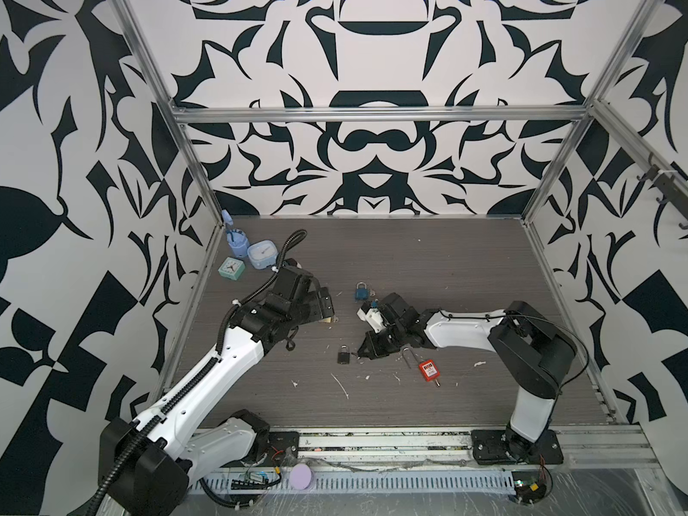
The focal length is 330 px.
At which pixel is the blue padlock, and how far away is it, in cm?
(361, 294), 101.7 cm
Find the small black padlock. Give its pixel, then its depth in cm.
(344, 356), 88.8 cm
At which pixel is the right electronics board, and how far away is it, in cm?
(529, 486), 71.7 cm
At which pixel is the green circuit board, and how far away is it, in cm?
(256, 480), 71.7 cm
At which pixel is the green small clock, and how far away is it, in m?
(231, 268), 1.057 m
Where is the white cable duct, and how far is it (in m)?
(204, 483), 0.705 m
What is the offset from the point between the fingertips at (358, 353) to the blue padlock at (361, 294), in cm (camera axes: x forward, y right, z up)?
12.9, 0.9, 14.5
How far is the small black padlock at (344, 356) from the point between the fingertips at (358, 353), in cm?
4.0
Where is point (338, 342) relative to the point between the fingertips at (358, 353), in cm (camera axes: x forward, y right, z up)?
3.3, -5.7, 2.0
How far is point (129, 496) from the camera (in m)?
0.404
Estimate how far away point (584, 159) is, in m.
0.999
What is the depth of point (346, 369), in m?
0.879
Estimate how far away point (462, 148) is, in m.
1.075
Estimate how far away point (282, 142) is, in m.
1.042
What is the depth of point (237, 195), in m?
1.216
